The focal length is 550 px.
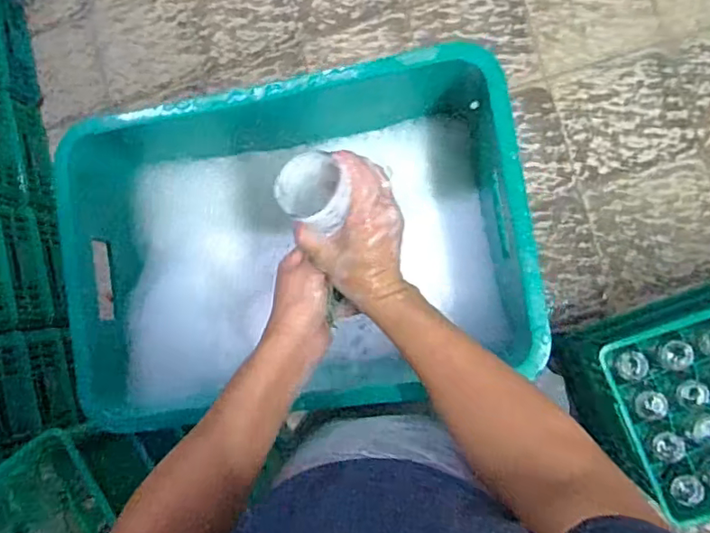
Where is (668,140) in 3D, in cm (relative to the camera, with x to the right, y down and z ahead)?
(78.8, -31.7, 144.5)

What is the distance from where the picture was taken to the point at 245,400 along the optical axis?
499mm

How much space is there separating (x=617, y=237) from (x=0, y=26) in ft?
5.909

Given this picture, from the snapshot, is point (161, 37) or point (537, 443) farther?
point (161, 37)

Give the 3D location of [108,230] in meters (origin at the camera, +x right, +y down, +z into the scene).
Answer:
(-0.321, -0.046, 0.702)

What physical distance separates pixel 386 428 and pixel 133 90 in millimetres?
1439

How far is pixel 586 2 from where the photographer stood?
4.788 feet

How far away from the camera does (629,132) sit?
1.454 meters

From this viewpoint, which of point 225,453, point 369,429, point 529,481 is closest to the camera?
point 529,481

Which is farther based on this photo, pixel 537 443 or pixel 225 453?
pixel 225 453

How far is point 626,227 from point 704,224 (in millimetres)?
178

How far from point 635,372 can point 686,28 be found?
3.112 feet

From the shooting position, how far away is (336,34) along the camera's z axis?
154.4 cm

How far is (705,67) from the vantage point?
1.437 meters

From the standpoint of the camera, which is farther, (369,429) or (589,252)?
(589,252)

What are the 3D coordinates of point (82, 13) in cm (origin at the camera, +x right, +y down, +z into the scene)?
(-83.2, -77.2, 164.1)

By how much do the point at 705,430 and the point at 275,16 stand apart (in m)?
1.433

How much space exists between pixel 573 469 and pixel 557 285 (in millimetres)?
1118

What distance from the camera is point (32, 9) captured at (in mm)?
1645

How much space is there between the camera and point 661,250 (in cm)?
142.6

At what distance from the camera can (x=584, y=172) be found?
1.458 m

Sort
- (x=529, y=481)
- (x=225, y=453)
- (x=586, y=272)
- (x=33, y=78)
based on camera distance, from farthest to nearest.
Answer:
1. (x=33, y=78)
2. (x=586, y=272)
3. (x=225, y=453)
4. (x=529, y=481)

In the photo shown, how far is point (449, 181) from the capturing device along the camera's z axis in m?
0.748
